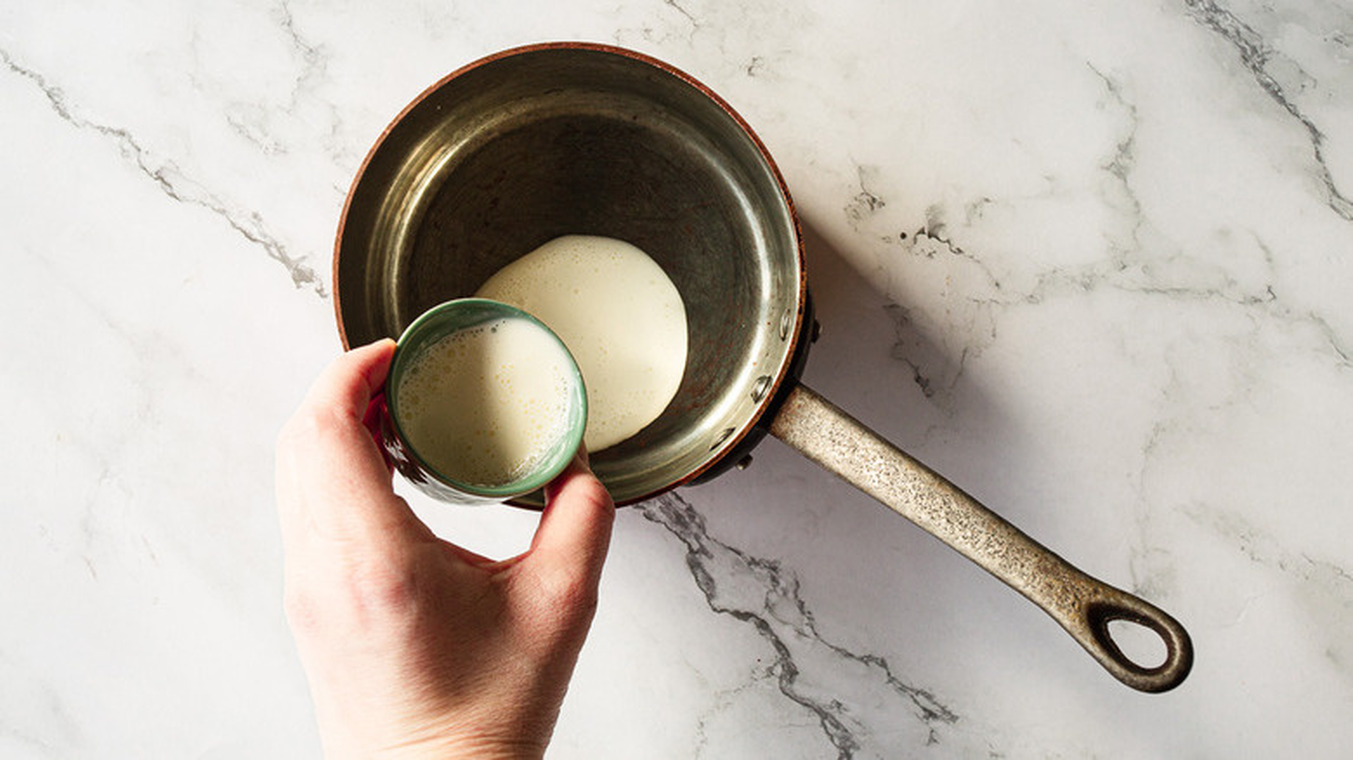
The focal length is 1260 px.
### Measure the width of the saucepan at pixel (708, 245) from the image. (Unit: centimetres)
15.2 cm

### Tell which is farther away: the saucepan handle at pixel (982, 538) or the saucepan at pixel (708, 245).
The saucepan

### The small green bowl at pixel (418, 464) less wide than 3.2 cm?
Nope

